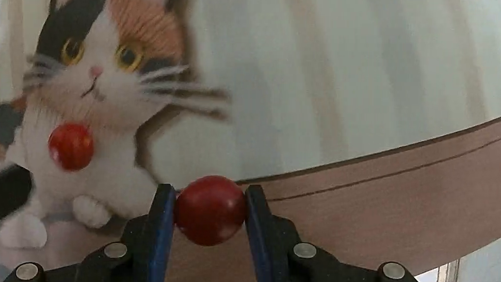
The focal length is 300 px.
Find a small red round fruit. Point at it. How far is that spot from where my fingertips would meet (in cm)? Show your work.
Where the fingertips would meet: pixel (210, 199), depth ~ 12.9 cm
Small red round fruit: pixel (210, 209), depth ~ 10.9 cm
Ahead = object depth - fingertip depth = 10.9 - 12.9 = -2.0 cm
Right of the fingertips ~ 0.0 cm
Down from the fingertips ~ -0.2 cm
Distance = sqrt(ahead**2 + right**2 + down**2) = sqrt((-2.0)**2 + 0.0**2 + (-0.2)**2) = 2.0 cm
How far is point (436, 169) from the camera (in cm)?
12.9
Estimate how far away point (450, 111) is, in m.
0.126
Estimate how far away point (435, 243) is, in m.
0.129
